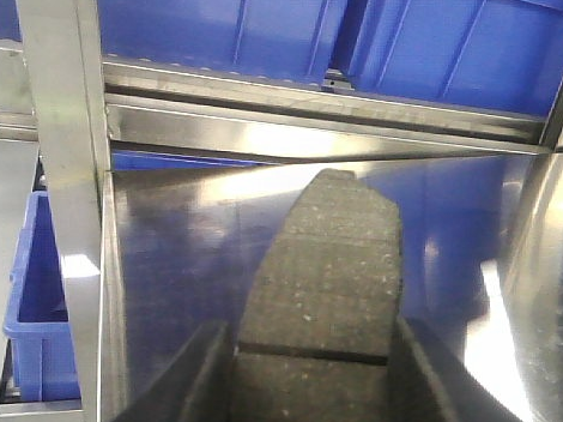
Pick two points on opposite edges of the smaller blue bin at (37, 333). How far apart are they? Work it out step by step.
Real size ≈ 27.0 cm
Edge pixels: (21, 232), (48, 400)
Size in pixels = √((48 − 21)² + (400 − 232)²) = 170 px
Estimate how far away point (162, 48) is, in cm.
71.1
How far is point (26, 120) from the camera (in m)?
0.621
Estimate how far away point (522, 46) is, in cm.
79.3
